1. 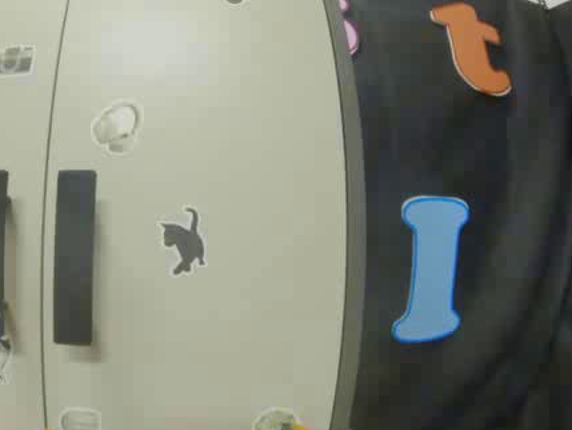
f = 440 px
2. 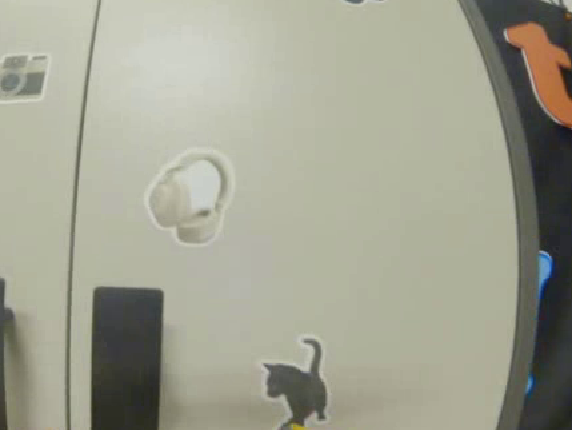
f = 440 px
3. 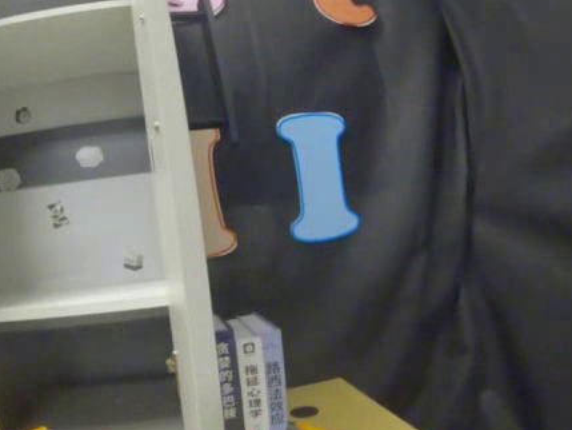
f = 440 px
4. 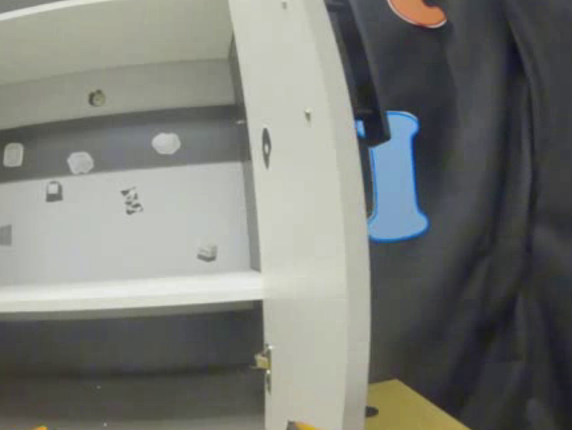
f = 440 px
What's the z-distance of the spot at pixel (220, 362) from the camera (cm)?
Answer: 68.0
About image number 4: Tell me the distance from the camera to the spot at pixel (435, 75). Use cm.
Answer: 83.3
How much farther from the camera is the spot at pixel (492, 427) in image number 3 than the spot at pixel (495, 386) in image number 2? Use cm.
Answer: 58.0
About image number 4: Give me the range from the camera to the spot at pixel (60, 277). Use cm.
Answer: 60.7
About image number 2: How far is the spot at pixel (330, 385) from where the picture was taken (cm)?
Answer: 19.3
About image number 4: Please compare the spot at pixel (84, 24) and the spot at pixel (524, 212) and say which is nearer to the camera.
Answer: spot at pixel (84, 24)
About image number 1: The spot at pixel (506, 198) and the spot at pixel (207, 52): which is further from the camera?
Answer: spot at pixel (506, 198)
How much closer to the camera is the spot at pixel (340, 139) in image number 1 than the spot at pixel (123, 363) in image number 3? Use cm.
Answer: 29.2
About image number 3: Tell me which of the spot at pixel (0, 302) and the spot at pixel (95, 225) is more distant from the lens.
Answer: spot at pixel (95, 225)
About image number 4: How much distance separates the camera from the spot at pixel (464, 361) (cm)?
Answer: 82.7
